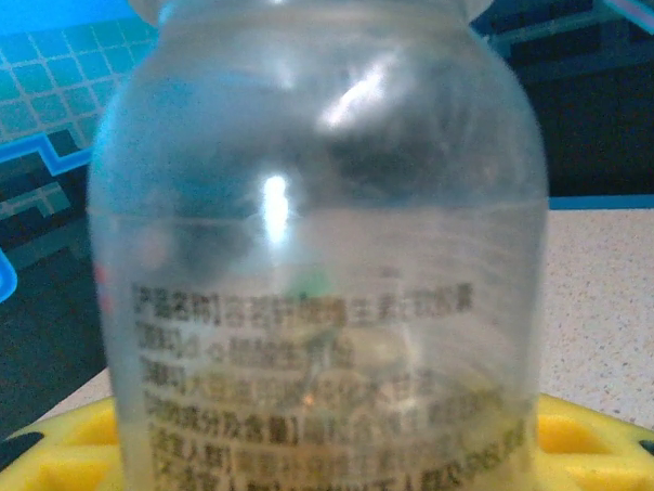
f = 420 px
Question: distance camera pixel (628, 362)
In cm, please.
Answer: ~33.1 cm

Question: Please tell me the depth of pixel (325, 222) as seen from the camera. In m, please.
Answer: ~0.050 m

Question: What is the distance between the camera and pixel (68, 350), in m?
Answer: ~0.521 m

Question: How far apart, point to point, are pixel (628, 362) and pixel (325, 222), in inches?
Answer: ~15.0 in

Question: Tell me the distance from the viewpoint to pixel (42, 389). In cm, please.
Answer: ~50.0 cm

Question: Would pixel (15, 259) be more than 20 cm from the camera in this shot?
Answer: Yes

